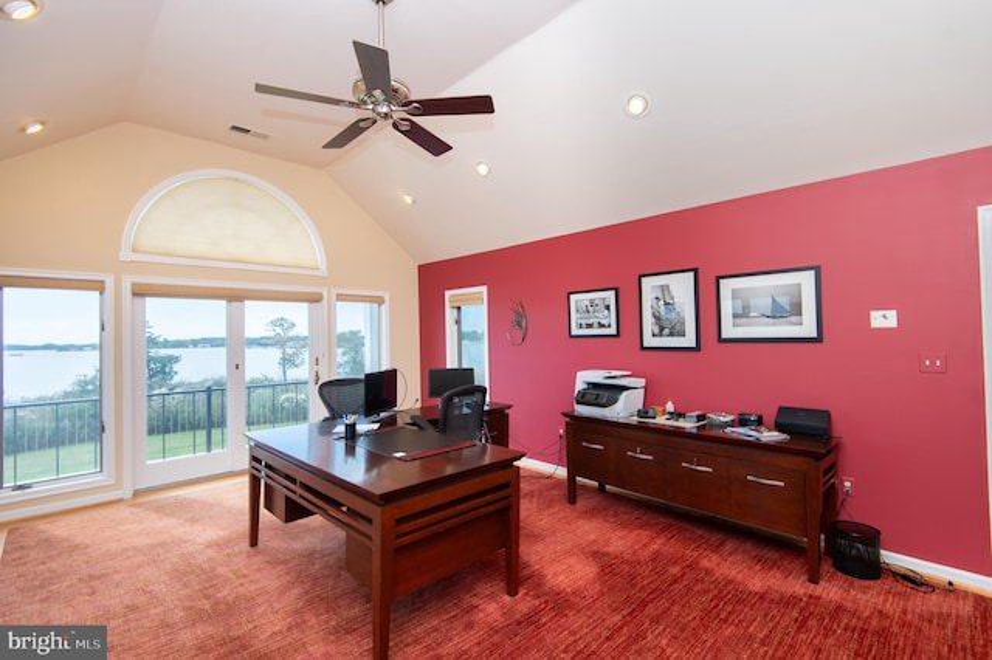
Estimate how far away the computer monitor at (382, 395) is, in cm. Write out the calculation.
Edges: (378, 370), (378, 416)
Physical size ≈ 34.4 cm
Size in pixels = 416 - 370 = 46 px
Focal length ≈ 450 px
Depth = focal length × physical size / size in pixels = 450 × 34.4 / 46 = 336.5 cm
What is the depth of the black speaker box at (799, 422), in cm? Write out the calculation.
Edges: (774, 420), (831, 425)
Physical size ≈ 37.6 cm
Size in pixels = √((831 - 774)² + (425 - 420)²) = 57 px
Depth = focal length × physical size / size in pixels = 450 × 37.6 / 57 = 296.8 cm
